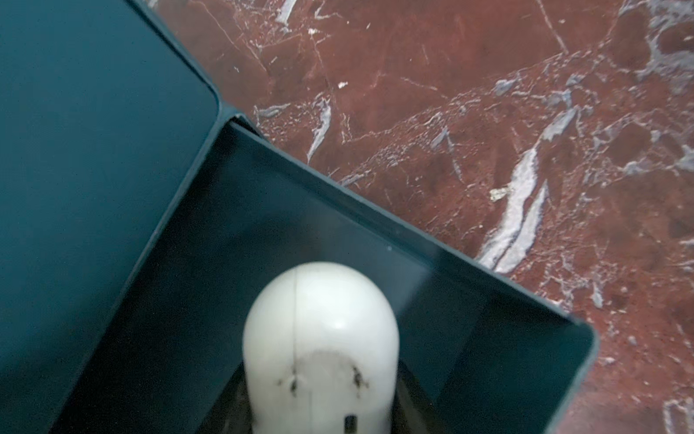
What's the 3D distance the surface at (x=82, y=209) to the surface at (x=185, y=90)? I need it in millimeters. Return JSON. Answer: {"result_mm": 36}
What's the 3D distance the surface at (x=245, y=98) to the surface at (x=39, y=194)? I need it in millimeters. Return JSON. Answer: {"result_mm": 143}
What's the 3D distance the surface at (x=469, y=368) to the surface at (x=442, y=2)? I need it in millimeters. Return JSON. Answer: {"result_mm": 180}
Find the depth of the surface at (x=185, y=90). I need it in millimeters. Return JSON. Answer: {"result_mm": 72}
